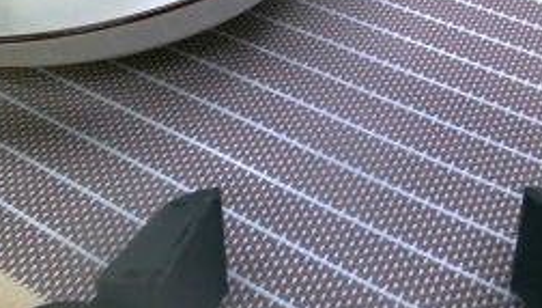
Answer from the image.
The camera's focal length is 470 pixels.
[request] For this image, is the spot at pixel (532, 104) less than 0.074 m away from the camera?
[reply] No.
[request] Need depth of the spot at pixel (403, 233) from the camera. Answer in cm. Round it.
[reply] 11 cm.
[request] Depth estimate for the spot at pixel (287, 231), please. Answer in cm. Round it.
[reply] 11 cm.
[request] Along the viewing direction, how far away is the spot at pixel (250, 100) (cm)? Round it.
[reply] 14 cm.
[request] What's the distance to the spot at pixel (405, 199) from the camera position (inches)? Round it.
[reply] 4 in.
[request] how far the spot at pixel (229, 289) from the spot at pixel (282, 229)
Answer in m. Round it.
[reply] 0.02 m.
